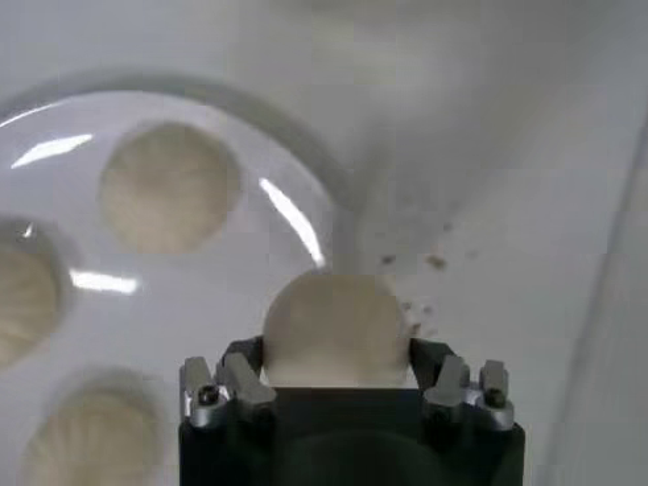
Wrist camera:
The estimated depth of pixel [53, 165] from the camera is 278 mm.
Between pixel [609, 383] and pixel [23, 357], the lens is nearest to pixel [23, 357].
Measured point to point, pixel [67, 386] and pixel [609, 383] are 421 mm apart.
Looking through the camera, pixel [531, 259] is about 355 mm away.
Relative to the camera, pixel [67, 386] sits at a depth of 295 mm.
